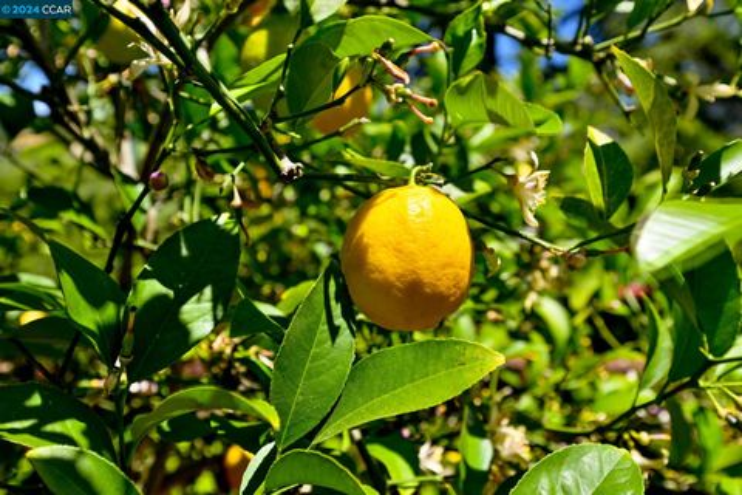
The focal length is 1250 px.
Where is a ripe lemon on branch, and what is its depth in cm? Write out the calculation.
Location: (408, 257)
Edge pixels: (405, 330), (411, 181)
Apparent size = √((411 − 405)² + (330 − 181)²) = 149 px
True size ≈ 7.3 cm
Depth = focal length × true size / apparent size = 1250 × 7.3 / 149 = 61.2 cm
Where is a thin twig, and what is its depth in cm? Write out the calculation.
Location: (515, 232)
Edge pixels: (462, 212), (566, 251)
Apparent size = √((566 − 462)² + (251 − 212)²) = 111 px
True size ≈ 5.7 cm
Depth = focal length × true size / apparent size = 1250 × 5.7 / 111 = 64.2 cm
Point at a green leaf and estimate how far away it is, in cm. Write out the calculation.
Location: (408, 381)
Edge pixels: (314, 440), (498, 353)
Apparent size = √((498 − 314)² + (440 − 353)²) = 204 px
True size ≈ 9.2 cm
Depth = focal length × true size / apparent size = 1250 × 9.2 / 204 = 56.4 cm
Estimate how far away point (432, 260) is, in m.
0.610
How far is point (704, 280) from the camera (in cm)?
66.0
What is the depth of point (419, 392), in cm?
56.7
